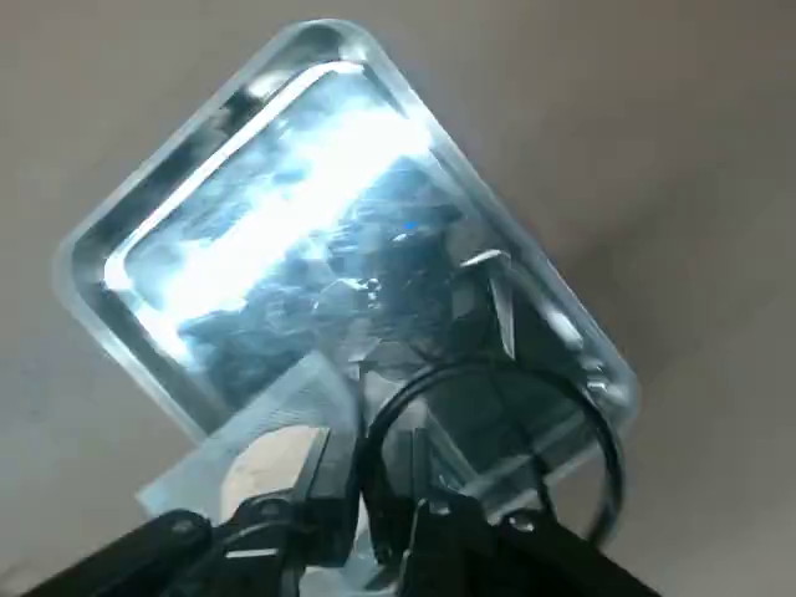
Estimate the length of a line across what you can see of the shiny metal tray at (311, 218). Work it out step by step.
Physical span ≈ 21.7 cm
Edge pixels: (191, 436), (493, 196)
Span in pixels = √((493 − 191)² + (436 − 196)²) = 386 px
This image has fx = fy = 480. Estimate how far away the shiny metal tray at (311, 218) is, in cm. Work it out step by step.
Distance = focal length × physical span ÷ span in pixels = 480 × 21.7 ÷ 386 = 27.0 cm
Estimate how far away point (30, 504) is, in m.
0.30
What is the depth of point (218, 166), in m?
0.26
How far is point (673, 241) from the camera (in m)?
0.26
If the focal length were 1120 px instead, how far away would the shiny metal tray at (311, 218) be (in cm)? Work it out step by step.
Distance = focal length × physical span ÷ span in pixels = 1120 × 21.7 ÷ 386 = 63.0 cm
